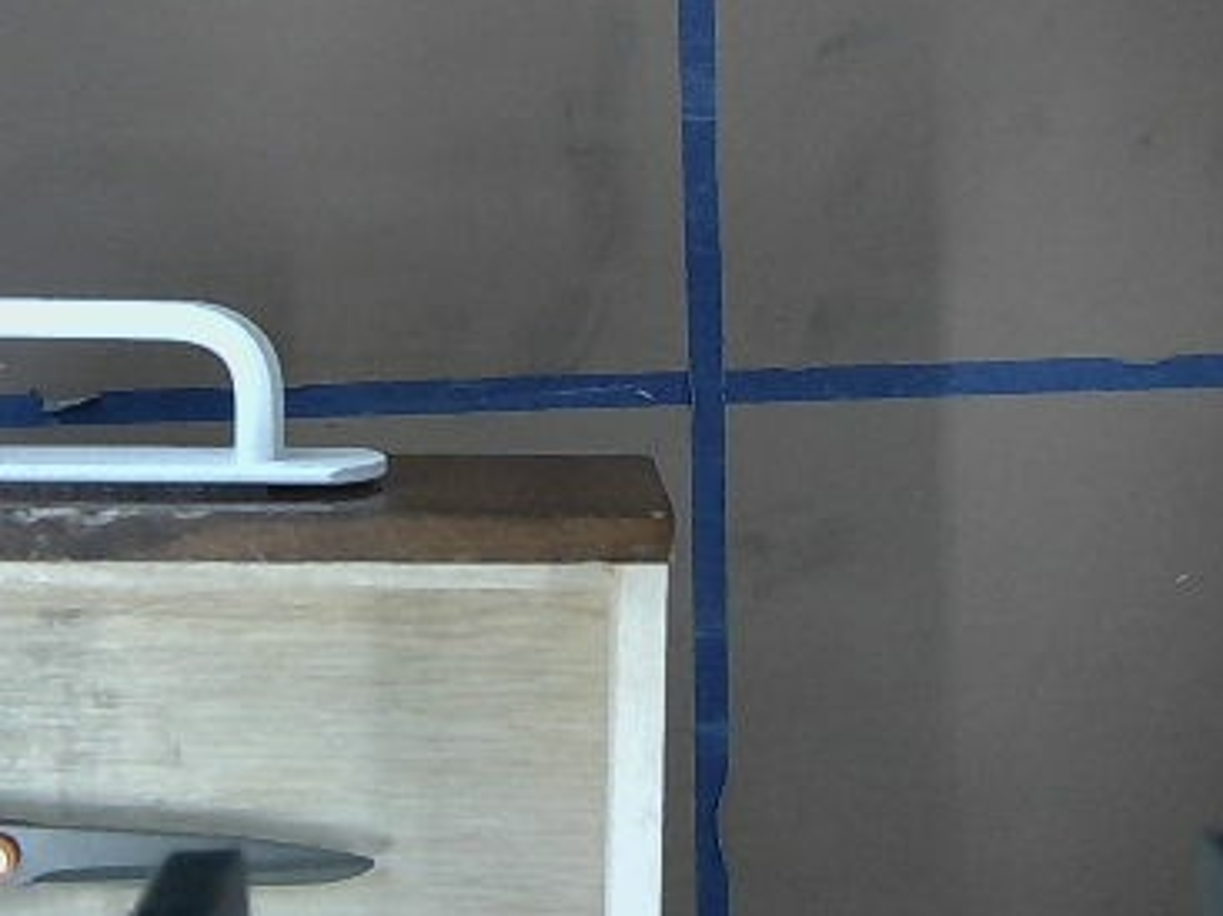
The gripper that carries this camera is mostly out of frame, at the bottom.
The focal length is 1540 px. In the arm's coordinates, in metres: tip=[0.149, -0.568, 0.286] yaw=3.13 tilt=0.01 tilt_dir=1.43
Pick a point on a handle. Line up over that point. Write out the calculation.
Handle: at (258, 456)
Going straight down, the gripper lands at: (665, 565)
Offset right in the image ≈ -0.076 m
Offset up in the image ≈ 0.016 m
Image right, in the arm's axes = (cos(yaw), sin(yaw)) = (cos(3.13), sin(3.13)) = (-1.000, 0.012)
Image up, in the arm's axes = (-sin(yaw), cos(yaw)) = (-0.012, -1.000)
Move = offset right × image right + offset up × image up = -0.076 × (-1.000, 0.012) + 0.016 × (-0.012, -1.000) = (0.076, -0.017) m
Target = tip + move = (0.149, -0.568) + (0.076, -0.017) = (0.225, -0.585) m
Length of the move = √(0.076² + (-0.017)²) = 0.078 m
Lined up before the move (within 0.02 m)? 0.078 ≥ 0.02, so no
